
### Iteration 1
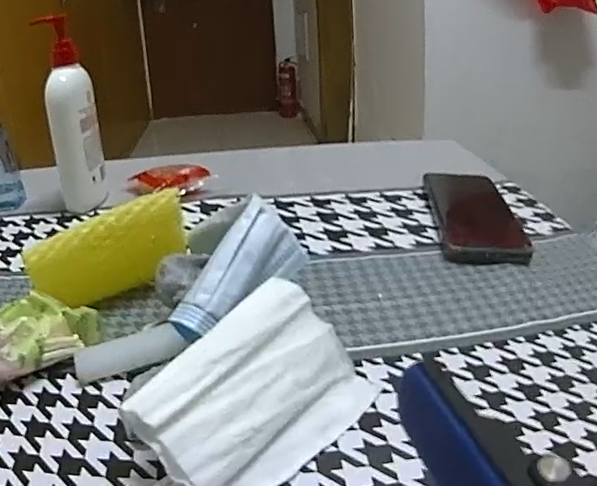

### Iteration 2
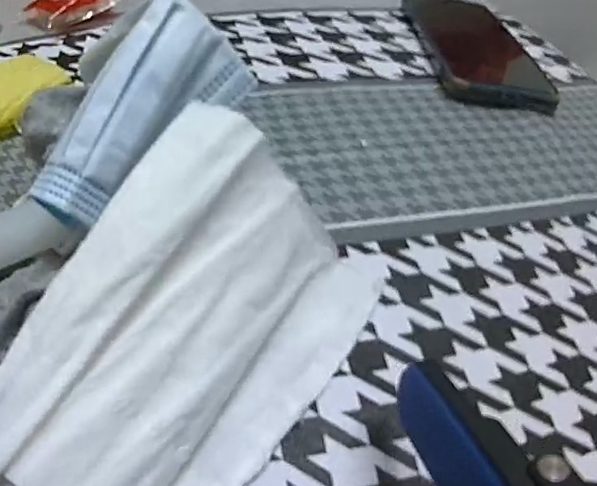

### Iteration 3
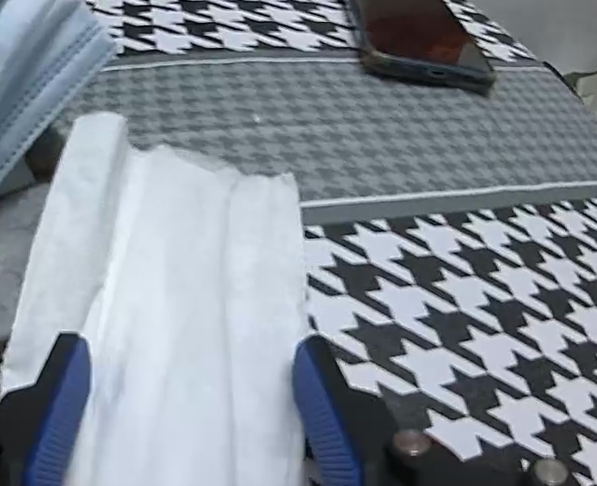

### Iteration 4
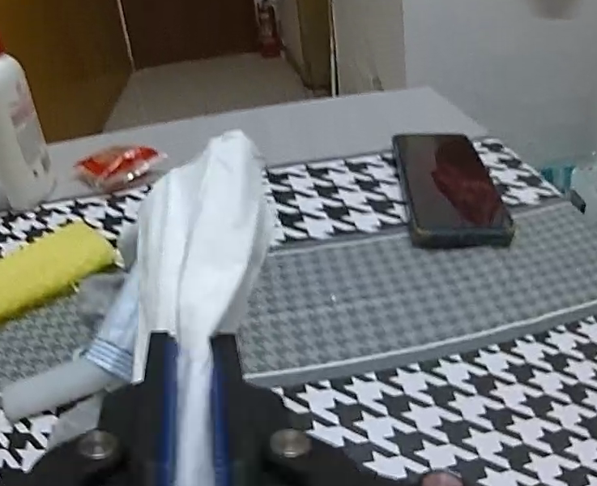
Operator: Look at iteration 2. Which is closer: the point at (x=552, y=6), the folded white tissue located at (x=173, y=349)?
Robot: folded white tissue located at (x=173, y=349)
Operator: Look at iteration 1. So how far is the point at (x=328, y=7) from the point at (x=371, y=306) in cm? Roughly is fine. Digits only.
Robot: 268
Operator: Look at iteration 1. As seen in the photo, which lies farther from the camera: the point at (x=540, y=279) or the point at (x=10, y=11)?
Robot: point at (x=10, y=11)
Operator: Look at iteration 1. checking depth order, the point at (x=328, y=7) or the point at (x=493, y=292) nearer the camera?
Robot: point at (x=493, y=292)
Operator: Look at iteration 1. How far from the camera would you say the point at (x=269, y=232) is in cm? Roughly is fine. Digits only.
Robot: 28
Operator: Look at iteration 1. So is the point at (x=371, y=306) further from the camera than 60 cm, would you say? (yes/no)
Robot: No.
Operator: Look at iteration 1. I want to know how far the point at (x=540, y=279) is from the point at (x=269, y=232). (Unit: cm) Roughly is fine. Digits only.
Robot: 22
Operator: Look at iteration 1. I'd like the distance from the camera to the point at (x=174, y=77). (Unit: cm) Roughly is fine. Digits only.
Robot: 374
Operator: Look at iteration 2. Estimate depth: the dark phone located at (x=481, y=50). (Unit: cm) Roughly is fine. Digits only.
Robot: 29
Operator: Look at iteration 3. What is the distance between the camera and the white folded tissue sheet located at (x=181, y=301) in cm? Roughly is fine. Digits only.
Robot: 13
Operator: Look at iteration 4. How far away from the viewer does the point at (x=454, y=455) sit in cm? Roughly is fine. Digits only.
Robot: 21
